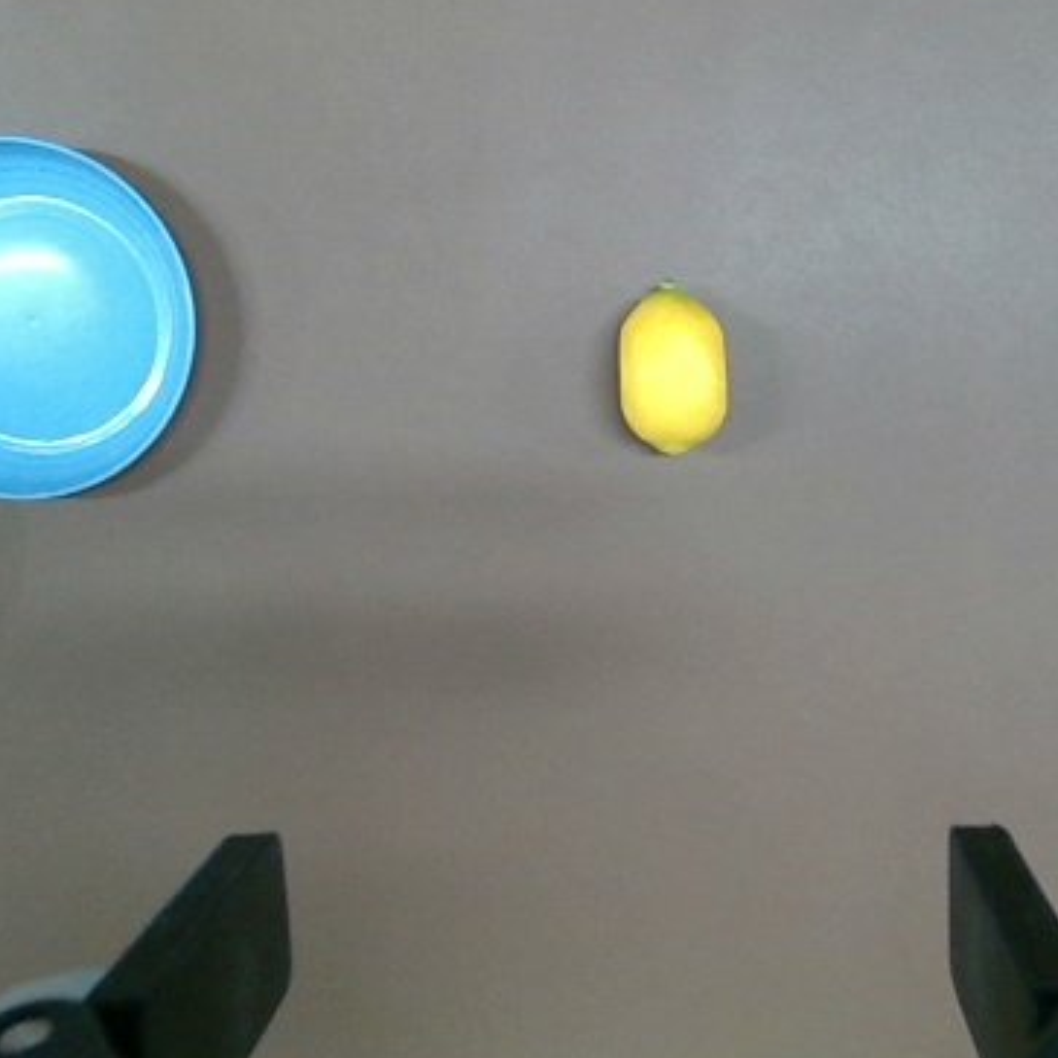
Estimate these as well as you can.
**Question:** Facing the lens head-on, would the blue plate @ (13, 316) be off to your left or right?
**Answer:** right

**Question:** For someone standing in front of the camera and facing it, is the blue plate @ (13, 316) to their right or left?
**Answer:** right

